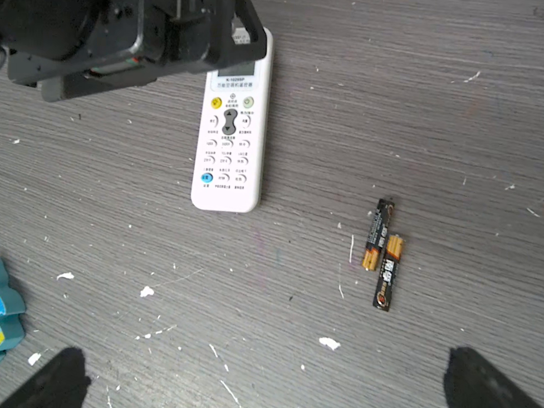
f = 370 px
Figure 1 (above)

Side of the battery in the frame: right.
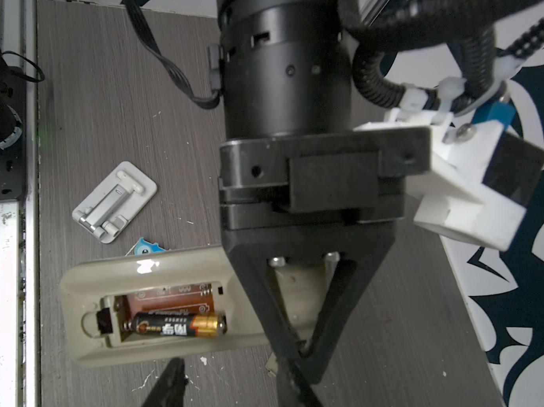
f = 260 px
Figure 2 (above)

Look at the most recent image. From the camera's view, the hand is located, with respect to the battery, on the right.
